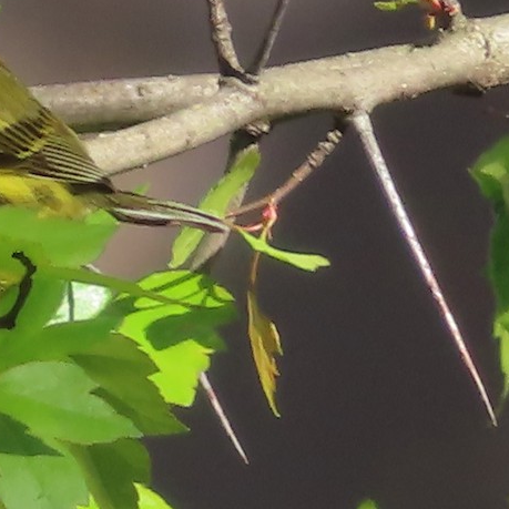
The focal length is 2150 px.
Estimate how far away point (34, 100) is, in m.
0.466
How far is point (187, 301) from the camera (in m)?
0.387
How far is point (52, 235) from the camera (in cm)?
32.5
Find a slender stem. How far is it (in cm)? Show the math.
Location: (417, 250)
Opposite edges: (356, 114), (495, 423)
Size in pixels = √((495 - 356)² + (423 - 114)²) = 339 px
Physical size ≈ 6.4 cm
Distance from the camera = focal length · physical size / size in pixels = 2150 · 6.4 / 339 = 40.6 cm
